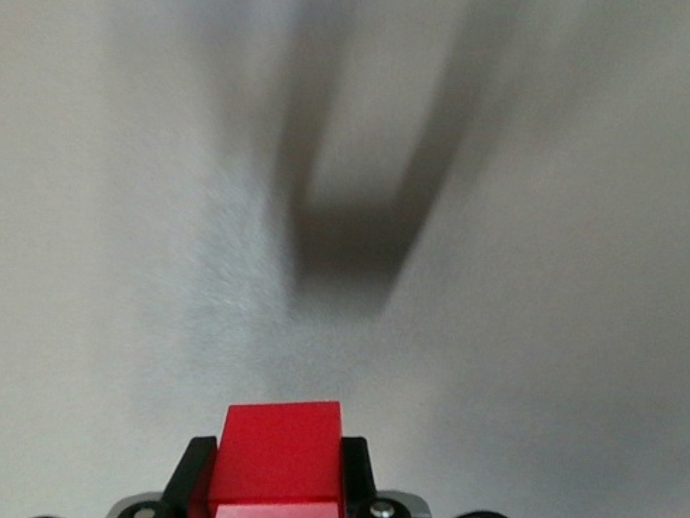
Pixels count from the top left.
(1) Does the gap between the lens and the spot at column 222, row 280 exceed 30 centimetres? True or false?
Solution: false
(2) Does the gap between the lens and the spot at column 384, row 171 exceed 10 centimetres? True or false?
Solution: true
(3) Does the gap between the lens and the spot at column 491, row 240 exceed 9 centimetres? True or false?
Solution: true
